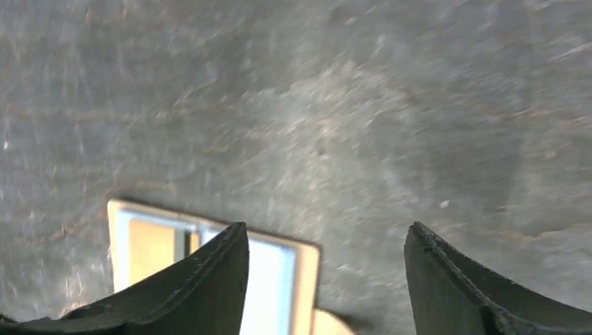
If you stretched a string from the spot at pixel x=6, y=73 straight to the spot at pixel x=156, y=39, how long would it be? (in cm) 14.4 centimeters
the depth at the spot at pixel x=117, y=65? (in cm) 30.0 centimeters
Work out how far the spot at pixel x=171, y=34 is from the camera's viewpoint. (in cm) 27.8 centimeters
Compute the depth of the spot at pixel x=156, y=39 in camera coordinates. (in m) 0.283 meters
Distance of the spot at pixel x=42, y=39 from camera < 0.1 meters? no
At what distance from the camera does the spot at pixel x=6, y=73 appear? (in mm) 345 millimeters
